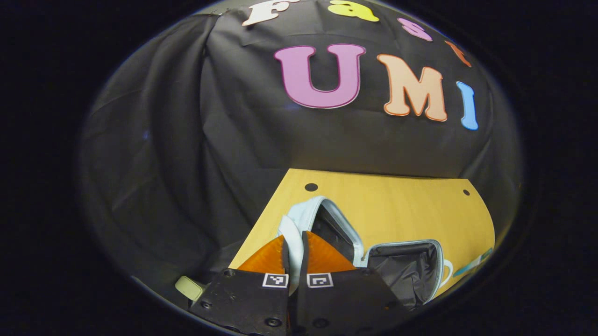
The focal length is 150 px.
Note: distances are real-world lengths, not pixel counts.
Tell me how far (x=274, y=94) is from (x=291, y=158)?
1.097 feet

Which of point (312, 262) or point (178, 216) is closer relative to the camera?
point (312, 262)

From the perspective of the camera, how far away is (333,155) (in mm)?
624

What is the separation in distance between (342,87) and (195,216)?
919 mm

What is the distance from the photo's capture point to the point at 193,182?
58.1 centimetres

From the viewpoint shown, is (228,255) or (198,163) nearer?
(198,163)

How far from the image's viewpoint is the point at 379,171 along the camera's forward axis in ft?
2.02

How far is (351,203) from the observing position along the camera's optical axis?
1.647 feet

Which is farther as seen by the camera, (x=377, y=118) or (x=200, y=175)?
(x=200, y=175)

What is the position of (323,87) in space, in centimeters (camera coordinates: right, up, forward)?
(9.2, 34.5, 45.4)

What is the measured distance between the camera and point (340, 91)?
0.45m

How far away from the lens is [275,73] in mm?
453

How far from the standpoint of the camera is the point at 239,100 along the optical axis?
54.7 cm

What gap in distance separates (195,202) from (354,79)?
91.0 centimetres

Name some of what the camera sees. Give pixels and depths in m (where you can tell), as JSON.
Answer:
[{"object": "suitcase lid", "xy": [322, 219]}, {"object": "wooden table", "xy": [397, 210], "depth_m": 0.435}, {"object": "teal tube", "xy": [464, 269]}]

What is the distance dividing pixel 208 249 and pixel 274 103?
963 millimetres

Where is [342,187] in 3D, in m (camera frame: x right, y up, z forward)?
(0.178, -0.074, 0.581)

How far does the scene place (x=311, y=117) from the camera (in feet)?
1.77
